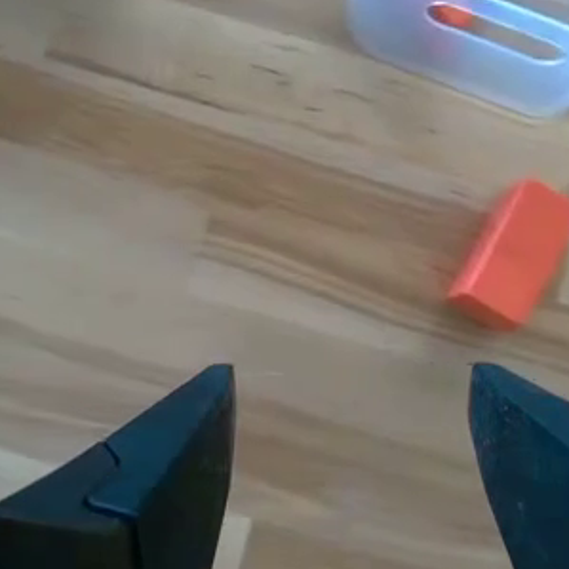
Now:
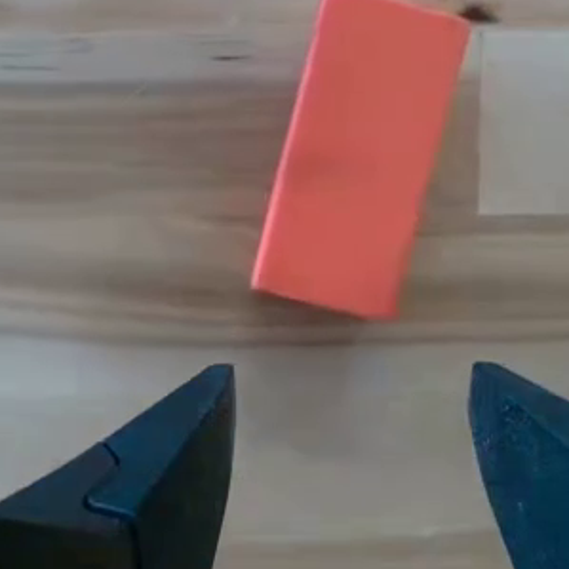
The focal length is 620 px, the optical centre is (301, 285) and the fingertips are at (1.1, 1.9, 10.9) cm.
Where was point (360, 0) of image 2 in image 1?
[539, 186]
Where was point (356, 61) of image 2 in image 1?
[533, 211]
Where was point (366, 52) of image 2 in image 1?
[538, 208]
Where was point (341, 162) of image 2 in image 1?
[517, 253]
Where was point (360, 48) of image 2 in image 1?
[536, 206]
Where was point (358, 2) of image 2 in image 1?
[538, 187]
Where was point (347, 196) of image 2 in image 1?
[516, 266]
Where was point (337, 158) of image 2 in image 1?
[516, 250]
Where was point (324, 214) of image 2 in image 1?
[504, 270]
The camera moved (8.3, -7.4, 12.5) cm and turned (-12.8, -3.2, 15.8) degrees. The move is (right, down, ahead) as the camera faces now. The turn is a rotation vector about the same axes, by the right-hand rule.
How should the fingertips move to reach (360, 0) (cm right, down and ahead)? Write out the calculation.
Same point in image 1: (539, 186)
Lens distortion: small
With the camera's turn undone = (539, 186) rotated by (12.8, 3.2, -15.8) degrees = (539, -41)
Disparity in x = 539 - 360 = 179 px
Pixels from centre = 539 - 301 = 238 px
Depth = (focal length × move right - pixels from centre × move ahead) / disparity = (620 × 8.3 - 238 × 12.5) / 179 = (5146 - 2975) / 179 = 2171 / 179 = 12.1 cm
Right of the camera = (x - centre x) × depth / focal length = (360 - 301) × 12.1 / 620 = 1.2 cm
Down from the camera = (y - centre y) × depth / focal length = (0 - 285) × 12.1 / 620 = -5.6 cm
Offset = (right, down, depth) - fingertips = (1.2, -5.6, 12.1) - (1.1, 1.9, 10.9) = (0.1, -7.5, 1.2) cm
Between the fingers? no
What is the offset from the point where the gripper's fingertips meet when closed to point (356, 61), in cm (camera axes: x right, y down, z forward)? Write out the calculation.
Same point in image 1: (533, 211)
Lens distortion: small
With the camera's turn undone = (533, 211) rotated by (12.8, 3.2, -15.8) degrees = (538, -10)
Disparity in x = 538 - 356 = 182 px
Pixels from centre = 538 - 301 = 237 px
Depth = (focal length × move right - pixels from centre × move ahead) / disparity = (620 × 8.3 - 237 × 12.5) / 182 = (5146 - 2962.5) / 182 = 2183.5 / 182 = 12.0 cm
Right of the camera = (x - centre x) × depth / focal length = (356 - 301) × 12.0 / 620 = 1.1 cm
Down from the camera = (y - centre y) × depth / focal length = (61 - 285) × 12.0 / 620 = -4.3 cm
Offset = (right, down, depth) - fingertips = (1.1, -4.3, 12.0) - (1.1, 1.9, 10.9) = (0.0, -6.2, 1.1) cm
Between the fingers? no
